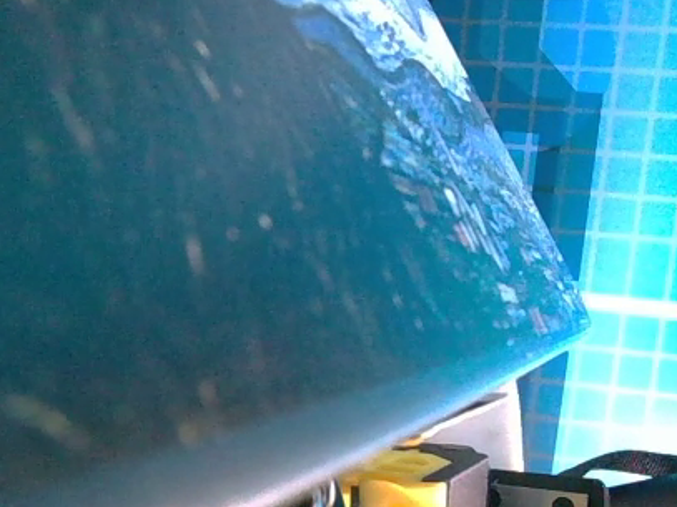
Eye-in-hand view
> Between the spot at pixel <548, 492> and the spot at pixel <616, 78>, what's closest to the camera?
The spot at pixel <548, 492>.
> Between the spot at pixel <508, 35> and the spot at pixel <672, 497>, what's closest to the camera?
The spot at pixel <672, 497>.
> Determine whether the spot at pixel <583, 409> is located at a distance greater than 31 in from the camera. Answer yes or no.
No.
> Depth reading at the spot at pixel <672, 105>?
~24.1 in.
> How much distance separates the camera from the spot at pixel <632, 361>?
~24.6 in.
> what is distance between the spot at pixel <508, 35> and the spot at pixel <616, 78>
~4.2 in.
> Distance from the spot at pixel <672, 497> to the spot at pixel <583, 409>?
~16.9 in.
